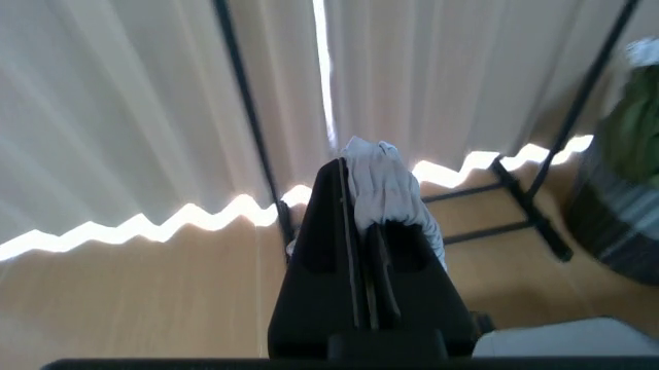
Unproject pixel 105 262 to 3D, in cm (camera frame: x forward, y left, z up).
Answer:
(107.2, 71.1, -25.4)

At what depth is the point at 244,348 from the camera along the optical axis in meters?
0.85

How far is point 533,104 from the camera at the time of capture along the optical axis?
3.227 ft

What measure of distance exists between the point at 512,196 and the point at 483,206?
0.334 ft

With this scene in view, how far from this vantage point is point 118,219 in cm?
109.7

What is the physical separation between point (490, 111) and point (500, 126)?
8.2cm

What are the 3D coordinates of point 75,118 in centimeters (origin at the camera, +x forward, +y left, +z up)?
(80.3, 60.4, 15.7)

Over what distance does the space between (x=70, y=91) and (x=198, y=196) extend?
420 millimetres

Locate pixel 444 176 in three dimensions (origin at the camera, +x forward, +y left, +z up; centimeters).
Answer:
(113.2, -39.6, 2.6)

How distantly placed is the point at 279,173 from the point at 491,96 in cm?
66.5

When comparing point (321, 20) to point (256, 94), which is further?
point (256, 94)

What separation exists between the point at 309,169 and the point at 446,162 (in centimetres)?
45.2

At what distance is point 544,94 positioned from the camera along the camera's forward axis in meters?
0.96

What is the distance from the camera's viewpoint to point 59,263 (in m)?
1.09

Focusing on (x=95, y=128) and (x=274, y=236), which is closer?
(x=95, y=128)

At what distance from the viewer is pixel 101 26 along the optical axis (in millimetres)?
660

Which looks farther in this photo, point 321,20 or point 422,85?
point 422,85

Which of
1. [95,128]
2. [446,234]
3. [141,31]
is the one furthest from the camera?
[446,234]

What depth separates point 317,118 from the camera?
88.1 cm

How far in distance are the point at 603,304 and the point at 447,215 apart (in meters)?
0.44

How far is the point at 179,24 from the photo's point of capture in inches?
27.19

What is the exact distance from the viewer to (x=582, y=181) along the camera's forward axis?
89.9 cm

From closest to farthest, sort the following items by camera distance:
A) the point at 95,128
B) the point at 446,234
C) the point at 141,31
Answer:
1. the point at 141,31
2. the point at 95,128
3. the point at 446,234
